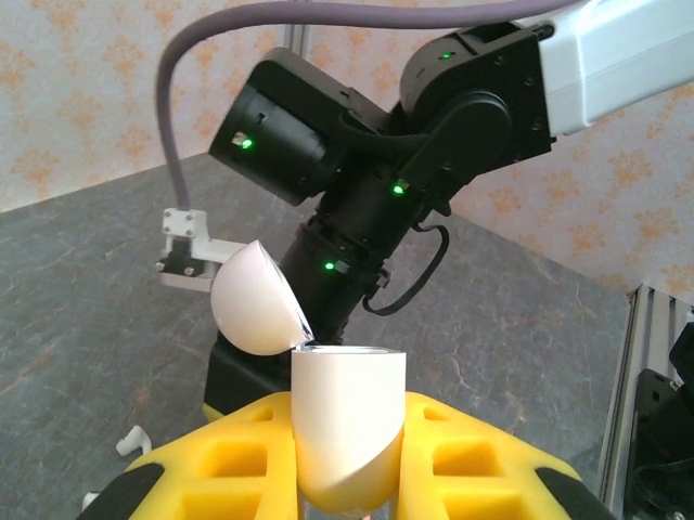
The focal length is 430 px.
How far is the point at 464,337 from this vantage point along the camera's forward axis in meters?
0.500

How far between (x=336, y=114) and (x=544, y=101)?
0.325 ft

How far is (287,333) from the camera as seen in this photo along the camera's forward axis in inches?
3.10

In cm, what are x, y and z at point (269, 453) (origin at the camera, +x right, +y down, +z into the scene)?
(-1.2, 3.2, 7.0)

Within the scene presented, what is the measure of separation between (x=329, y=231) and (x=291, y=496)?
0.639 feet

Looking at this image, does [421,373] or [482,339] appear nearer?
[421,373]

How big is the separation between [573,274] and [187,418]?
0.581 metres

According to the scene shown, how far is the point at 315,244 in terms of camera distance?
0.821 ft

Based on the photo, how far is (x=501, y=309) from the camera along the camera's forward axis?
1.817 feet

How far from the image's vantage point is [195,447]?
7.2 centimetres

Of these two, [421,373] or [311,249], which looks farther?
[421,373]

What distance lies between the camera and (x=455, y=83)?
0.194m

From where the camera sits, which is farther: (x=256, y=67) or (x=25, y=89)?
(x=25, y=89)

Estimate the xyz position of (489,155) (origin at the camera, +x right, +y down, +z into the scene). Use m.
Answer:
(0.070, -0.050, 0.200)

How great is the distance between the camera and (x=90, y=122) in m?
0.595

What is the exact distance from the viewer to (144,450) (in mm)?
329

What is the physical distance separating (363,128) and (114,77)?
0.535 metres

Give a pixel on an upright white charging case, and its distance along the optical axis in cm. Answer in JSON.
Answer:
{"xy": [349, 416], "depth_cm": 7.1}
